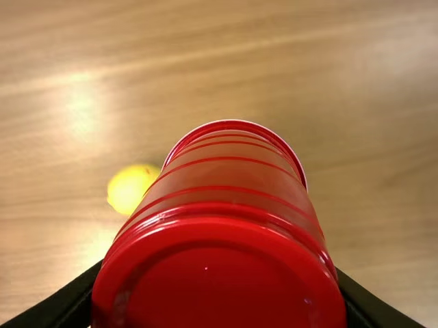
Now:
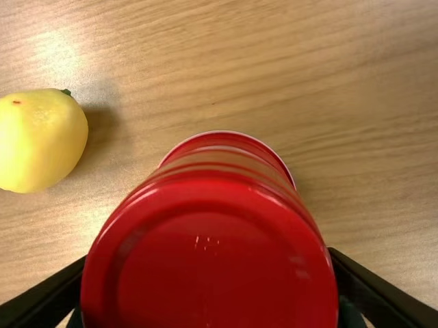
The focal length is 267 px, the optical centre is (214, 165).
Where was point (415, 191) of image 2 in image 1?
[359, 242]
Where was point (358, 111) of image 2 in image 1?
[327, 192]
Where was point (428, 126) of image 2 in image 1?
[366, 204]
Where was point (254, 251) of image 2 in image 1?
moved
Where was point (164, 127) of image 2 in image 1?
hidden
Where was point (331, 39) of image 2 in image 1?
[312, 150]
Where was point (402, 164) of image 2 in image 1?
[351, 225]
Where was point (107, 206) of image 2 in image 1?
hidden
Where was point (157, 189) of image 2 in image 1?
moved
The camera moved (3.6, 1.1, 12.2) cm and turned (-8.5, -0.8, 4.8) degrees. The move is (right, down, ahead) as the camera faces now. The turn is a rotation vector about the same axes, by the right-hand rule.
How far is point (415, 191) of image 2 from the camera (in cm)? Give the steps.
Match in image 1: (359, 242)
Lens distortion: small
Without the rotation = (359, 242) rotated by (8.5, 0.8, -4.8) degrees = (364, 189)
Shift in x = 364 − 415 = -51 px
Pixels from centre = 364 − 214 = 150 px
Depth = (focal length × move right − pixels from centre × move ahead) / shift = (267 × 3.6 − 150 × 12.2) / (-51) = (961.2 − 1830) / (-51) = -868.8 / (-51) = 17.0 cm
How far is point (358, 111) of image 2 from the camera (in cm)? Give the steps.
Match in image 1: (327, 192)
Lens distortion: small
Without the rotation = (327, 192) rotated by (8.5, 0.8, -4.8) degrees = (331, 143)
Shift in y = 143 − 111 = 32 px
Pixels from centre = 143 − 165 = -22 px
Depth = (focal length × move down − pixels from centre × move ahead) / shift = (267 × 1.1 − (-22) × 12.2) / 32 = (293.7 − (-268.4)) / 32 = 562.1 / 32 = 17.6 cm
